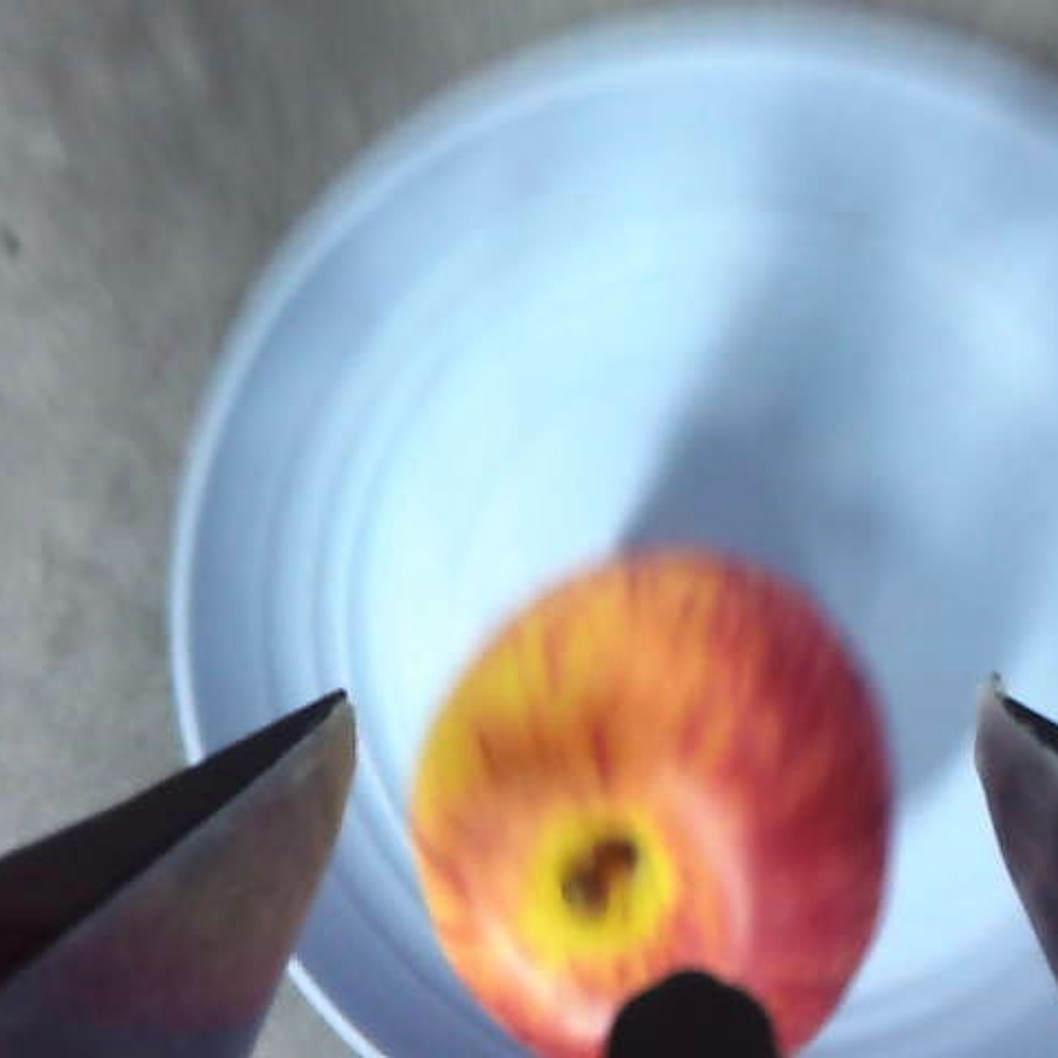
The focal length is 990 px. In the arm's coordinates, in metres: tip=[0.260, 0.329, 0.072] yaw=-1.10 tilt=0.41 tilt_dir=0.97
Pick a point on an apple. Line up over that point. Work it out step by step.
Apple: pixel (660, 794)
Where the gripper would land: (675, 718)
Gap right in the picture ≈ -0.001 m
Gap up in the picture ≈ -0.008 m
Picture right, in the arm's axes = (cos(yaw), sin(yaw)) = (cos(-1.10), sin(-1.10)) = (0.454, -0.891)
Picture up, in the arm's axes = (-sin(yaw), cos(yaw)) = (0.891, 0.454)
Move = gap right * picture right + gap up * picture up = -0.001 * (0.454, -0.891) + (-0.008) * (0.891, 0.454) = (-0.008, -0.003) m
New position = tip + move = (0.260, 0.329) + (-0.008, -0.003) = (0.252, 0.326) m
Distance to move = sqrt((-0.008)^2 + (-0.003)^2) = 0.009 m
Lined up to begin with (within 0.02 m)? 0.009 < 0.02, so yes
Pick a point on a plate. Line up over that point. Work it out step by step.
Plate: pixel (836, 333)
Where the gripper would land: (675, 718)
Gap right in the picture ≈ 0.018 m
Gap up in the picture ≈ 0.060 m
Picture right, in the arm's axes = (cos(yaw), sin(yaw)) = (cos(-1.10), sin(-1.10)) = (0.454, -0.891)
Picture up, in the arm's axes = (-sin(yaw), cos(yaw)) = (0.891, 0.454)
Move = gap right * picture right + gap up * picture up = 0.018 * (0.454, -0.891) + 0.060 * (0.891, 0.454) = (0.062, 0.011) m
New position = tip + move = (0.260, 0.329) + (0.062, 0.011) = (0.322, 0.340) m
Distance to move = sqrt(0.062^2 + 0.011^2) = 0.063 m
Lined up to begin with (within 0.02 m)? 0.063 >= 0.02, so no
